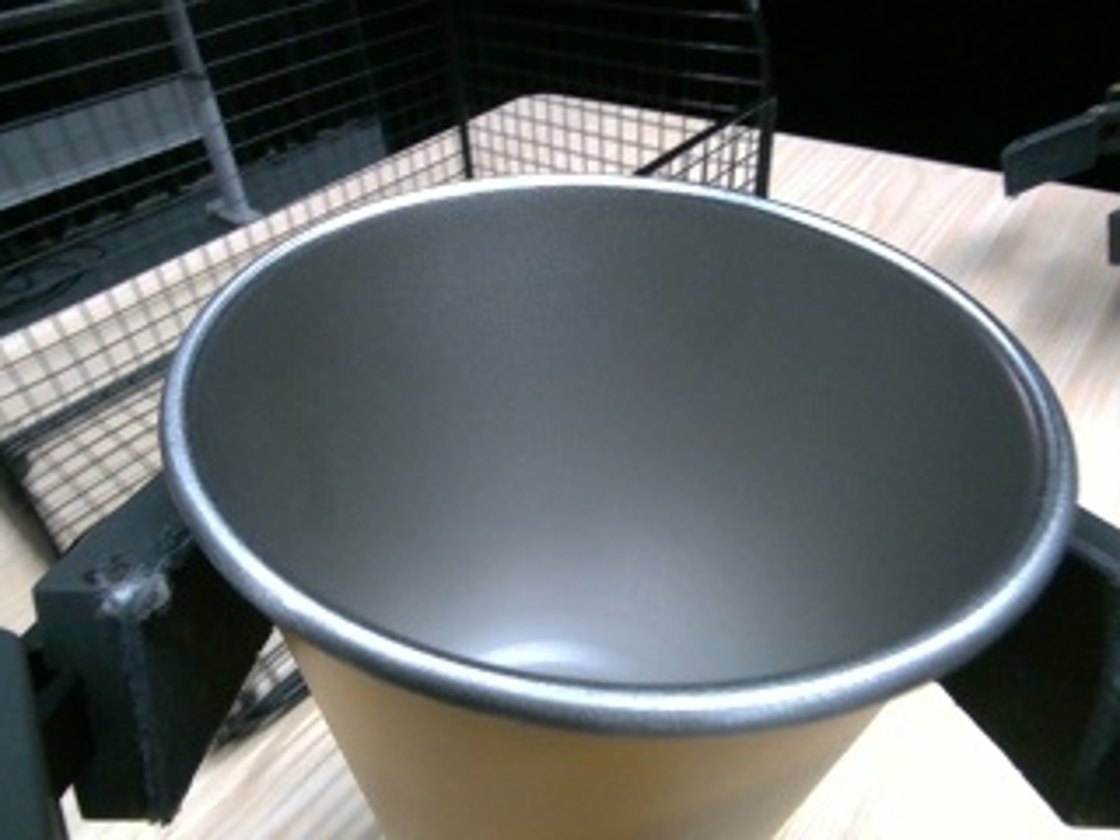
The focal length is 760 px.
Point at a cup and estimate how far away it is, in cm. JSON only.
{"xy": [617, 449], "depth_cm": 12.2}
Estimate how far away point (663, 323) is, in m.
0.107
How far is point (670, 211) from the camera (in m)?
0.100
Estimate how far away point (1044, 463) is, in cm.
6.4
